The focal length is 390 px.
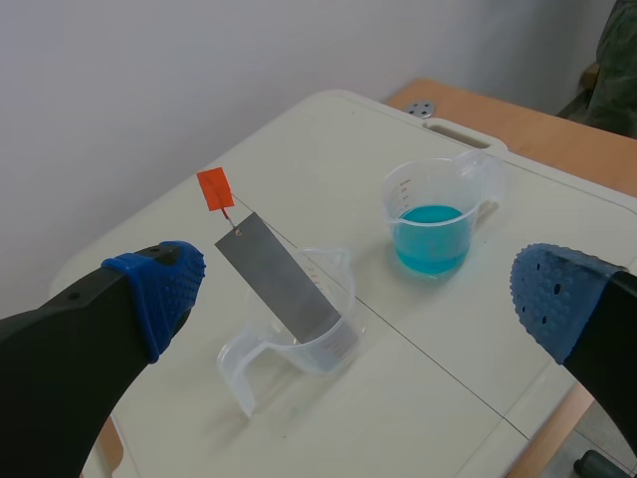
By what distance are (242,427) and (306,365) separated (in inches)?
3.17

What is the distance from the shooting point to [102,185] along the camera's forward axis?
66.4 cm

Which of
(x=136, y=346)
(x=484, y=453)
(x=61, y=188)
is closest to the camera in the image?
(x=136, y=346)

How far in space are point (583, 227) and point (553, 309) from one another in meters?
0.365

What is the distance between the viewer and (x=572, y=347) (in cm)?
8.7

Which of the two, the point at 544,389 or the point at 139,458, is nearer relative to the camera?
the point at 544,389

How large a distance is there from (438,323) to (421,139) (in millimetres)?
282

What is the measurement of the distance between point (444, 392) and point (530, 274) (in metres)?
0.256

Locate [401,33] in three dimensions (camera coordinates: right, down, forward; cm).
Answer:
(18.9, -50.6, 92.0)

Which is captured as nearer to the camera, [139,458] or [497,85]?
[139,458]

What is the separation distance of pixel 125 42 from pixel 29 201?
28.9 centimetres

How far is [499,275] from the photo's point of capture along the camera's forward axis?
1.244 ft

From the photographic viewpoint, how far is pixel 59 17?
52.4cm

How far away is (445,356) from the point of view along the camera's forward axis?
13.46 inches

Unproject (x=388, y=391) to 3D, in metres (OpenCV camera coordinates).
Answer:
(0.057, 0.124, 0.334)

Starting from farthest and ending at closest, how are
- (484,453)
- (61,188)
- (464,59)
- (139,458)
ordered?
1. (464,59)
2. (61,188)
3. (139,458)
4. (484,453)

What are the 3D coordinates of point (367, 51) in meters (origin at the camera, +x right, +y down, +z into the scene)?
(0.104, -0.444, 0.882)

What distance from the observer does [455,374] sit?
33.0cm

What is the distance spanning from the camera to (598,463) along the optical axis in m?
0.983

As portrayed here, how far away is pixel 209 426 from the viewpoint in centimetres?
35.0

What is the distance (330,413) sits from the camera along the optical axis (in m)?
0.334

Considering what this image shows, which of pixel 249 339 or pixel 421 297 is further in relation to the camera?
pixel 421 297

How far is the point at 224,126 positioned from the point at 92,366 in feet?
2.430
